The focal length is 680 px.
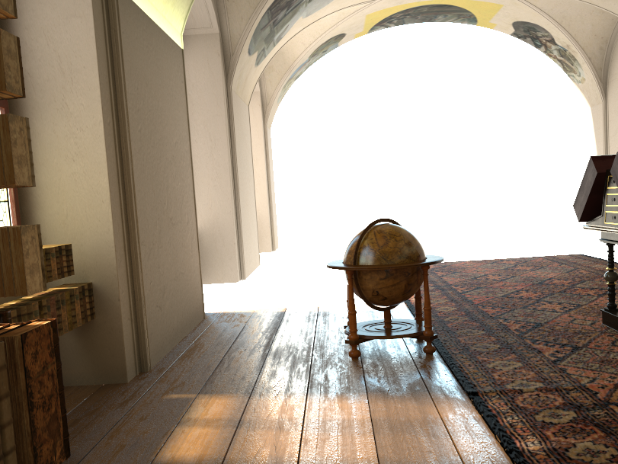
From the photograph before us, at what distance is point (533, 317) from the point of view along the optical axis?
851 centimetres

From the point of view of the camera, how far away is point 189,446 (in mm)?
4772

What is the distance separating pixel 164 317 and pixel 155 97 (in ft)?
8.67

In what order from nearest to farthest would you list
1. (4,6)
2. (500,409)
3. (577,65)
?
(4,6)
(500,409)
(577,65)

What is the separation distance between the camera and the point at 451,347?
7.15 metres

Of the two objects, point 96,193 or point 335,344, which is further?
point 335,344

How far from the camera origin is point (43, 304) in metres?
5.51

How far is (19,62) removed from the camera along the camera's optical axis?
2647 mm

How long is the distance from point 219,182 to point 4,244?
39.2ft

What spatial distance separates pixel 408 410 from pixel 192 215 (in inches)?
216

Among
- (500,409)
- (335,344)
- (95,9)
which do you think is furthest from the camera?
(335,344)

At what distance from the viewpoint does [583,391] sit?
5.37 m

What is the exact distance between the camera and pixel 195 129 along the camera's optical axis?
567 inches

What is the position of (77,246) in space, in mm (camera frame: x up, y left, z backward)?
(-143, 2262, -6619)

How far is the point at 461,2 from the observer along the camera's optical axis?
70.1 ft

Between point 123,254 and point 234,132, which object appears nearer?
point 123,254

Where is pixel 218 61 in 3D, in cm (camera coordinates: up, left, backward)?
(355, 189, -1430)

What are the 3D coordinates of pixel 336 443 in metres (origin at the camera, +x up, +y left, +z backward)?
(-1.48, -0.19, -4.67)

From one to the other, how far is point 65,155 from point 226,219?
26.0 feet

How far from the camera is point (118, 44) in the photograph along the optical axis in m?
6.92

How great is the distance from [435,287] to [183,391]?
21.1ft

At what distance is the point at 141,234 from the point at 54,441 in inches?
184

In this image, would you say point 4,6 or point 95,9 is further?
point 95,9
